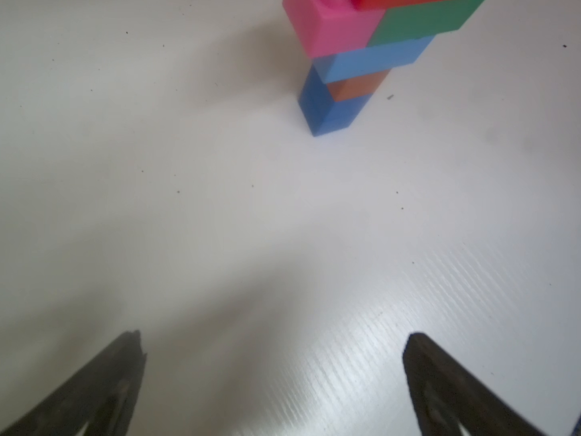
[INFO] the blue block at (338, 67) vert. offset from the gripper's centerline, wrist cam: up 3.2 in
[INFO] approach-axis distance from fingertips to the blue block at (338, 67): 3.2 in
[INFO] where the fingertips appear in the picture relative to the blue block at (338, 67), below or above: below
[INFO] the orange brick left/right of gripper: right
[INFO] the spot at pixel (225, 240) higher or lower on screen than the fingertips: higher
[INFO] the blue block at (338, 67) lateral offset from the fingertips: right 1.2 in
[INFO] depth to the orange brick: 6.2 in
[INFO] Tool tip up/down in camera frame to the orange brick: up
